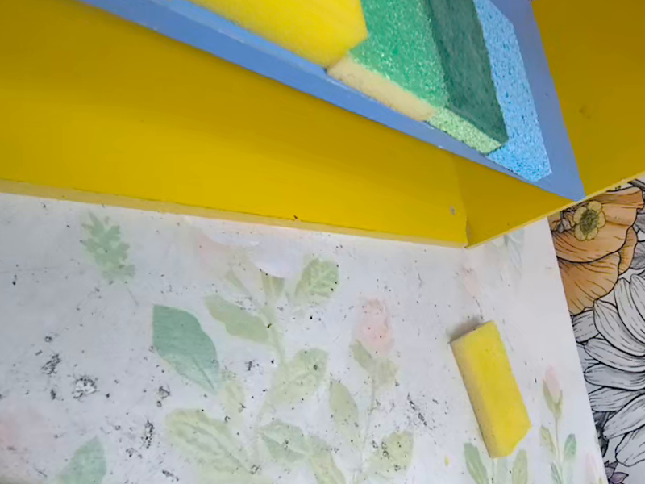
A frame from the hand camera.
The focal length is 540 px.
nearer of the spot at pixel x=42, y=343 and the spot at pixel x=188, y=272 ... spot at pixel x=42, y=343
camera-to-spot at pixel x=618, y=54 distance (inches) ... 18.8
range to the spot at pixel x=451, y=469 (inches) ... 17.6
